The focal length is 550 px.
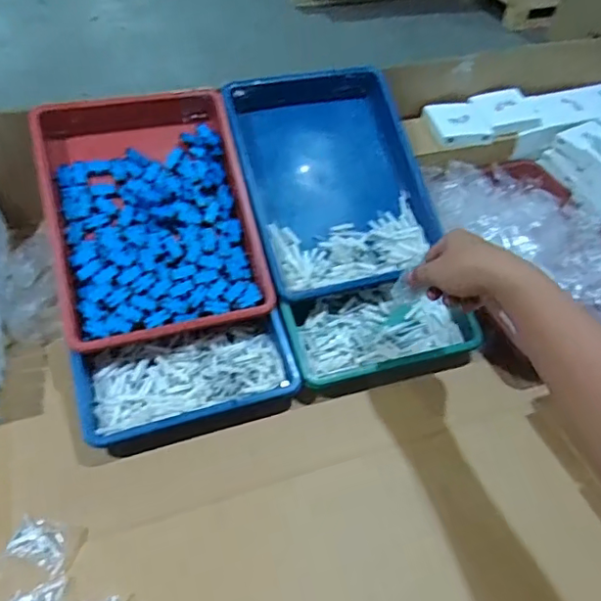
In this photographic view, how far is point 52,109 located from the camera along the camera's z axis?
68.0cm

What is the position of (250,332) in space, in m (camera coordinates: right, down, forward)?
(-0.061, 0.039, 0.670)

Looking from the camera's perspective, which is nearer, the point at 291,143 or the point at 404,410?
the point at 404,410

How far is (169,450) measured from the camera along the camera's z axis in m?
0.601

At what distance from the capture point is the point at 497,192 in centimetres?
82.3

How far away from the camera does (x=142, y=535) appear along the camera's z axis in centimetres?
54.1

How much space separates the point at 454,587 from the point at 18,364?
0.533m

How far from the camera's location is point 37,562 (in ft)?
1.676

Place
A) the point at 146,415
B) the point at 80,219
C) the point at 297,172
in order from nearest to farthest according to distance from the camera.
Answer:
the point at 146,415, the point at 80,219, the point at 297,172

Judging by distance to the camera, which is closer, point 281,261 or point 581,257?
point 281,261

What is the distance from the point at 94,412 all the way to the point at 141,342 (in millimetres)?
95

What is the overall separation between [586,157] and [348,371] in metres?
0.490

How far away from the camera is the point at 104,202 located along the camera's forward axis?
2.232 ft

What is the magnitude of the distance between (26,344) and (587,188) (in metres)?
0.798

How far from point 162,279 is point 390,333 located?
0.287m

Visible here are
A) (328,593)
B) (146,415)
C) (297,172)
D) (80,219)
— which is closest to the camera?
(328,593)

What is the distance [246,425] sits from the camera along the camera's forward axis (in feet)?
2.058

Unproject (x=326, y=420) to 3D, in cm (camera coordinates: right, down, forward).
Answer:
(3.0, 13.8, 63.6)

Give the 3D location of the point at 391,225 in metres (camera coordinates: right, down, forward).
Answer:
(0.122, -0.101, 0.744)

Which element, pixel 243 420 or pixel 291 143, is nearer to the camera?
pixel 243 420

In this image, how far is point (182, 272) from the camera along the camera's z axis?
26.00 inches

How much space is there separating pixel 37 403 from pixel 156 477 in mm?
165

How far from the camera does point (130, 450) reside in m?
0.595
